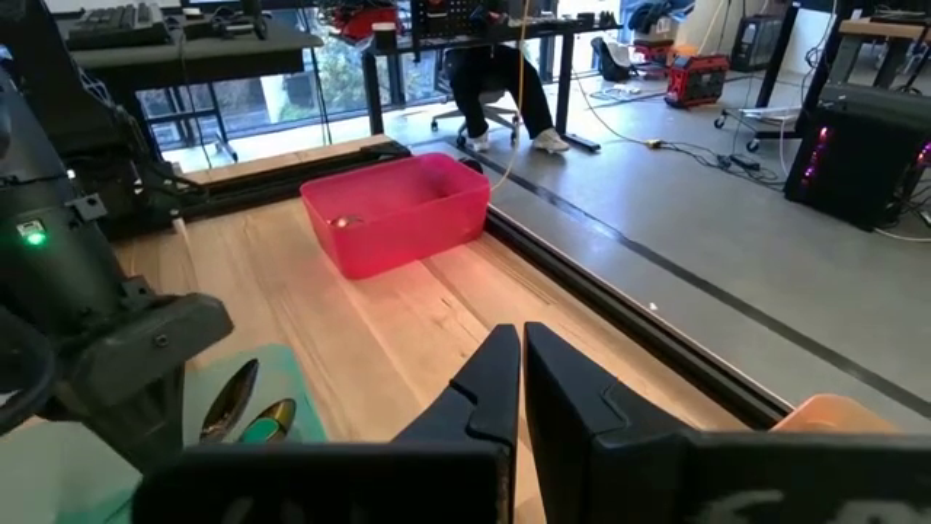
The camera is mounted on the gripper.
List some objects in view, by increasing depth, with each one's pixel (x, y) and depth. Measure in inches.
orange plastic object: [821, 412], 10.5 in
translucent green tray: [60, 472], 10.6 in
pink plastic bin: [370, 221], 18.0 in
black desk: [125, 72], 30.8 in
black keyboard: [128, 25], 33.7 in
black computer tower: [858, 169], 87.8 in
office chair: [493, 90], 120.9 in
red toolbox: [696, 80], 149.7 in
black computer tower: [757, 35], 172.3 in
red toolbox: [652, 51], 181.3 in

